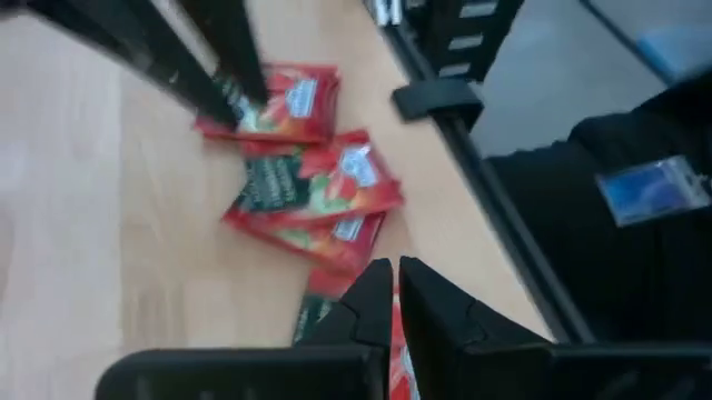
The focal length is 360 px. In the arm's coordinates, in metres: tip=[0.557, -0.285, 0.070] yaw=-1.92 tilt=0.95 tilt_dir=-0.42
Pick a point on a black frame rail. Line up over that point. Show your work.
Black frame rail: pixel (488, 200)
Going straight down, the gripper lands at: (367, 324)
Error right in the image ~ 0.069 m
Error up in the image ~ 0.070 m
Image right, in the arm's axes = (cos(yaw), sin(yaw)) = (cos(-1.92), sin(-1.92)) = (-0.342, -0.940)
Image up, in the arm's axes = (-sin(yaw), cos(yaw)) = (0.940, -0.342)
Move = error right * image right + error up * image up = 0.069 * (-0.342, -0.940) + 0.070 * (0.940, -0.342) = (0.042, -0.089) m
Goal = tip + move = (0.557, -0.285) + (0.042, -0.089) = (0.599, -0.374) m
Distance to move = sqrt(0.042**2 + (-0.089)**2) = 0.098 m
Lined up to begin with (within 0.02 m)? 0.098 >= 0.02, so no
